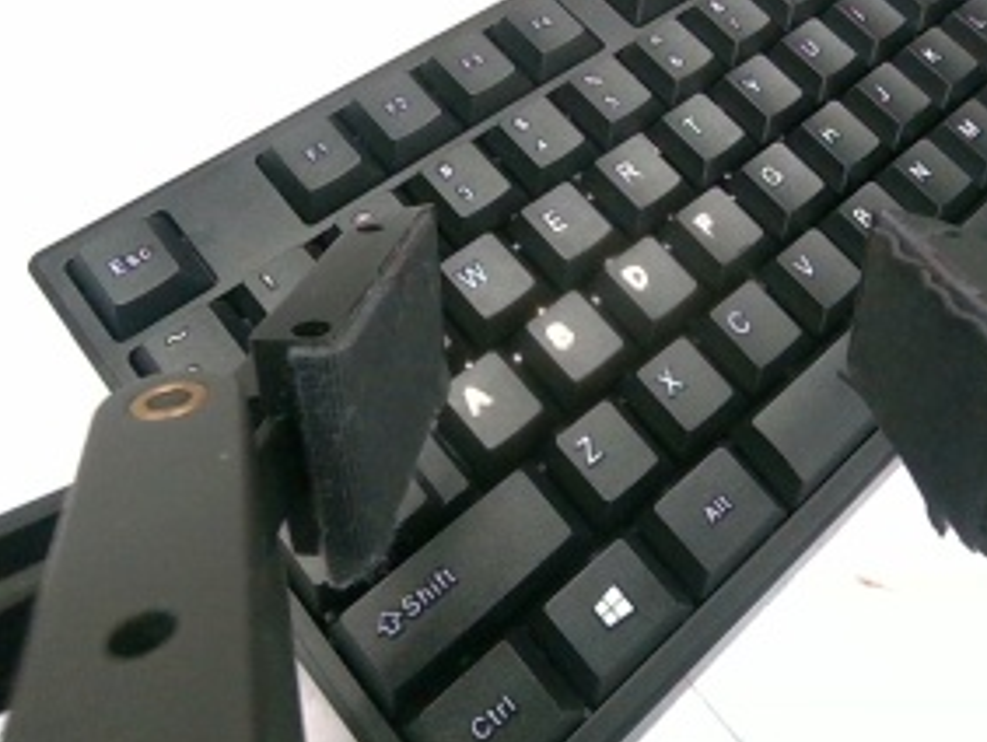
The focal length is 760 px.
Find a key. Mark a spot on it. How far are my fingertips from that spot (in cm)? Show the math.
Where the fingertips would meet: pixel (632, 302), depth ≈ 10.8 cm
Key: pixel (460, 582), depth ≈ 11.8 cm
Ahead = object depth − fingertip depth = 11.8 − 10.8 = 1.0 cm
Right of the fingertips ≈ -2.6 cm
Down from the fingertips ≈ 4.3 cm
Total distance = √(ahead² + right² + down²) = √(1.0² + (-2.6)² + 4.3²) = 5.1 cm
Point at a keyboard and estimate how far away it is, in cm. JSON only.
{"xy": [764, 75], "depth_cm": 16.6}
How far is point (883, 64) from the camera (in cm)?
17.2
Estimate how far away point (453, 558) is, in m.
0.119
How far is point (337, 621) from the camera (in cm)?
11.4
